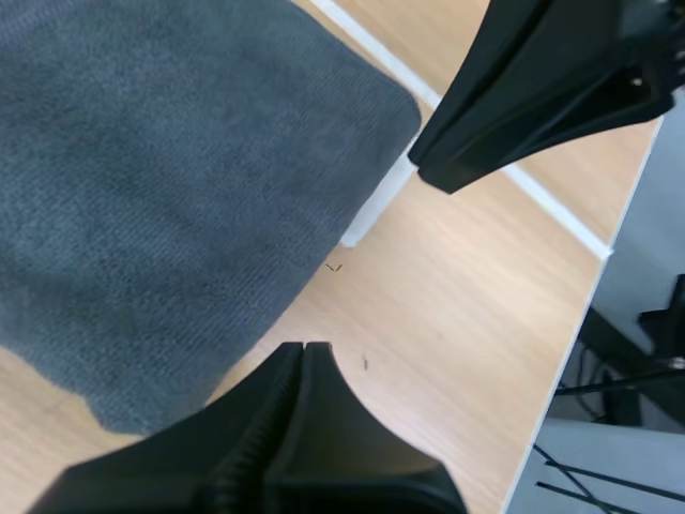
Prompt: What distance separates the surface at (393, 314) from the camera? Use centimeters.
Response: Approx. 21.9 cm.

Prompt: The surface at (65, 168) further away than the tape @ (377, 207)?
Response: No.

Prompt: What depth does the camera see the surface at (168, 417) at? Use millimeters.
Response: Approx. 149 mm.

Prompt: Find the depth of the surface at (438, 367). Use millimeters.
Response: Approx. 221 mm.

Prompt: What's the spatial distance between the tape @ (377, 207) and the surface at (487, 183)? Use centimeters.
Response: Approx. 8.3 cm.

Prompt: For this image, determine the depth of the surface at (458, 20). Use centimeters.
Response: Approx. 30.0 cm.

